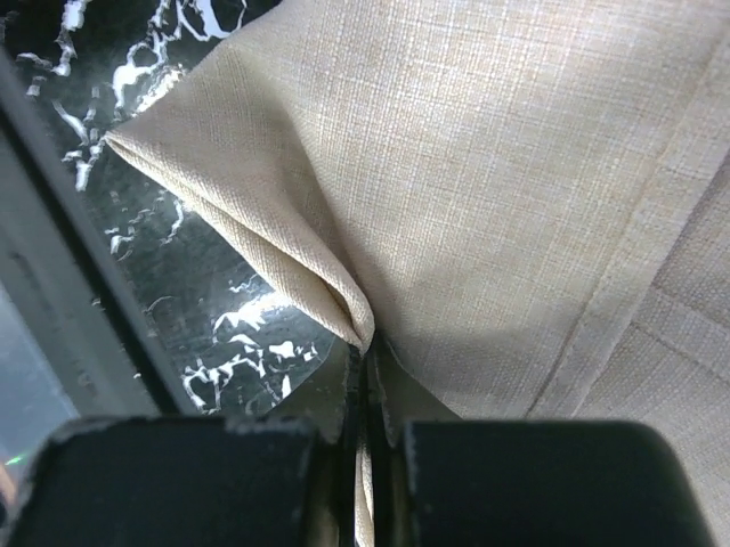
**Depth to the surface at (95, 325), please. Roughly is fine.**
266 millimeters

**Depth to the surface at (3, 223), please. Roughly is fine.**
277 millimeters

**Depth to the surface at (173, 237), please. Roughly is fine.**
196 millimeters

